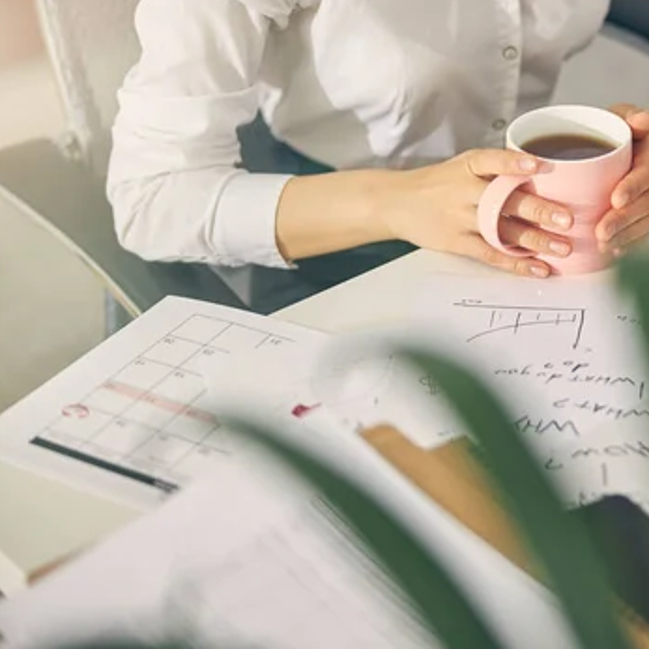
Prompt: What's the camera's distance to the pink ceramic mug?
Response: 1.23 m

Prompt: To grasp the pink ceramic mug, what opening width is needed?
Response: 0.11 m

Prompt: For this image, determine the depth of the handwritten note on paper near (558, 348).
Response: 1.21 m

Prompt: how far is it the handwritten note on paper near (558, 348) to the pink ceramic mug near (565, 182)
Response: 0.11 m

